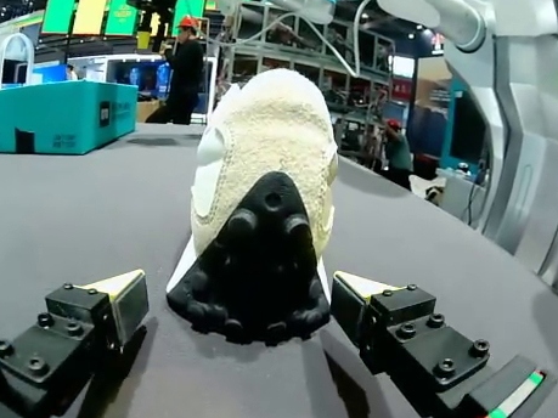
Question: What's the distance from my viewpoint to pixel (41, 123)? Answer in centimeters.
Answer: 30.5 cm

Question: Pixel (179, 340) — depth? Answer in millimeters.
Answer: 108 mm

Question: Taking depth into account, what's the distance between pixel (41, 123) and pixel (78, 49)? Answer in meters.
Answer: 5.305 m

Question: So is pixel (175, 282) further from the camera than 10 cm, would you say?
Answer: yes

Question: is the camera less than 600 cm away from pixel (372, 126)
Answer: yes

